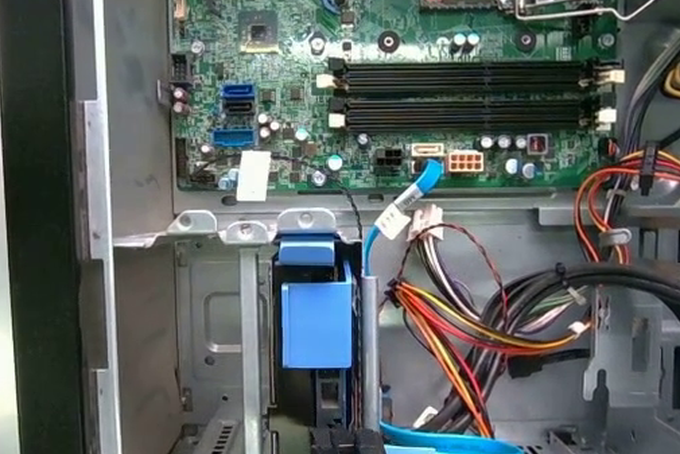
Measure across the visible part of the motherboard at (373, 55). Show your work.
Real size: about 24.2 cm
Opposite edges: (170, 55), (614, 55)
Size in the image = 614 - 170 = 444 px
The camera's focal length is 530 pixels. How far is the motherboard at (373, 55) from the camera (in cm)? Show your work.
Distance = focal length * real size / size in the image = 530 * 24.2 / 444 = 28.9 cm
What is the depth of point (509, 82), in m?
0.29
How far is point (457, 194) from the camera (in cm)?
30.5
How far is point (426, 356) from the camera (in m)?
0.32
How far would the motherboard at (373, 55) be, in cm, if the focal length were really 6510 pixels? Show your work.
Distance = focal length * real size / size in the image = 6510 * 24.2 / 444 = 354.8 cm
